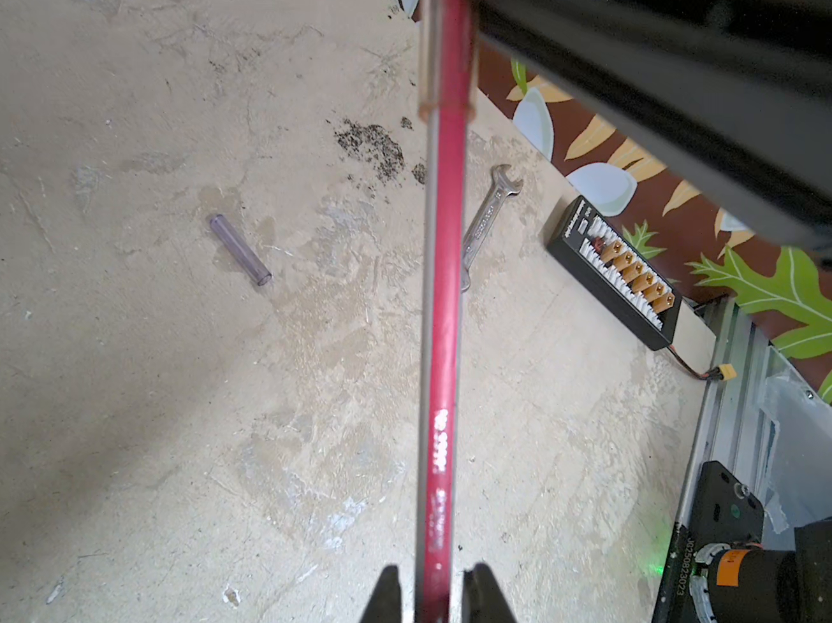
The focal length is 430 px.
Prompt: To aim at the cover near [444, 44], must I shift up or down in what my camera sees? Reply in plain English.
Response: In the camera picture, the jaws need to travel toward the cover near [444, 44] by going up.

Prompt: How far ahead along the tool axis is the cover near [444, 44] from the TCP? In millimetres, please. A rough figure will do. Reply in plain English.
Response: Counting only the direction the gripper points, the cover near [444, 44] is ahead of the jaw tips by 20 millimetres.

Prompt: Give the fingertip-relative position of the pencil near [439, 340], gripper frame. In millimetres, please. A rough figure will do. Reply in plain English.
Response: I can touch the pencil near [439, 340] with my fingertips by moving 1 millimetre right, 59 millimetres up and 1 millimetre back.

